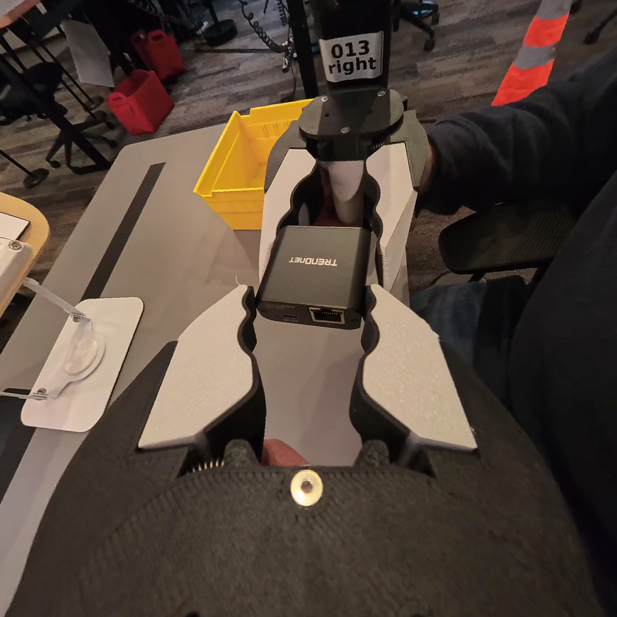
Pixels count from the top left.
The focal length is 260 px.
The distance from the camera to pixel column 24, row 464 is 39 centimetres.
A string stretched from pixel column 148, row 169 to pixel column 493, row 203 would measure 77 centimetres.
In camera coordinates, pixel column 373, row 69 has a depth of 17 centimetres.
